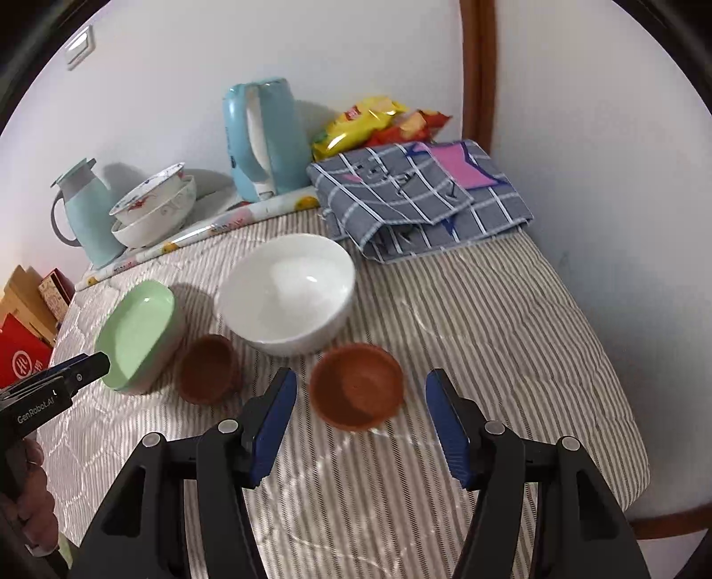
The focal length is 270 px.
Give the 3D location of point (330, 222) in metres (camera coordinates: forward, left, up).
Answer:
(0.330, 0.039, 0.102)

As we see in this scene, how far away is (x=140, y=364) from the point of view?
200 millimetres

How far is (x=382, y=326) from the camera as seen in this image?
0.257 meters

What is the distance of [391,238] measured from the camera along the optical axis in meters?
0.308

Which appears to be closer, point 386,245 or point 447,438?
point 447,438

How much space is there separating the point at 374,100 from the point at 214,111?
308mm

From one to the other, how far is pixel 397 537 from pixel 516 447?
154 millimetres

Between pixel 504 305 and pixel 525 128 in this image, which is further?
pixel 525 128

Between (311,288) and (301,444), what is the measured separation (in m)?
0.144

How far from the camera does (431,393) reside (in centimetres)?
10.6

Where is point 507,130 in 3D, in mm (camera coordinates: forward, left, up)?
(410, -291, 346)

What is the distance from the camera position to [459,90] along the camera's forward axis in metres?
0.430

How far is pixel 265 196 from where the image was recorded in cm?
38.2

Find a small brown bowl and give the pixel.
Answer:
(356, 385)

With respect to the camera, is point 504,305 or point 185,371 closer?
point 185,371

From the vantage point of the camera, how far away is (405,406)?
208mm

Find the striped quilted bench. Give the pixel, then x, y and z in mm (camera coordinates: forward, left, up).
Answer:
(490, 334), at (241, -123, -30)

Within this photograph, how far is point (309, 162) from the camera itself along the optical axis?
1.321 feet

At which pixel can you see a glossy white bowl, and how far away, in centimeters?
(289, 292), 26.6 centimeters

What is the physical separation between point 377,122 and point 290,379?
42.8 cm

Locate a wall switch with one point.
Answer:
(80, 47)
